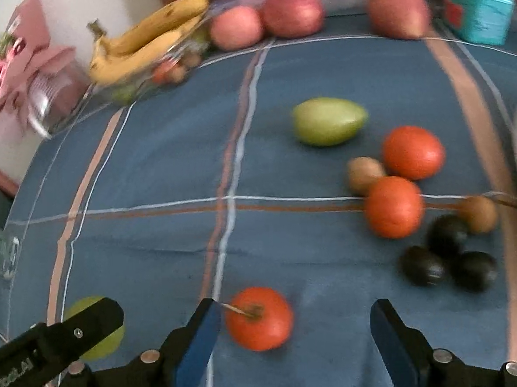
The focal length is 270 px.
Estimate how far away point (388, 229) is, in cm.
14.0
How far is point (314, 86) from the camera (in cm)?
22.2
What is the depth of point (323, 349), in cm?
14.0
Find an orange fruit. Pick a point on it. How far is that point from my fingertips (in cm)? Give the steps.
Where the fingertips would meet: pixel (295, 307), depth: about 12.9 cm
Orange fruit: pixel (395, 208), depth: about 13.5 cm
Ahead = object depth - fingertip depth = 13.5 - 12.9 = 0.6 cm
Right of the fingertips: about 5.3 cm
Down from the fingertips: about -5.0 cm
Distance = sqrt(ahead^2 + right^2 + down^2) = sqrt(0.6^2 + 5.3^2 + (-5.0)^2) = 7.3 cm
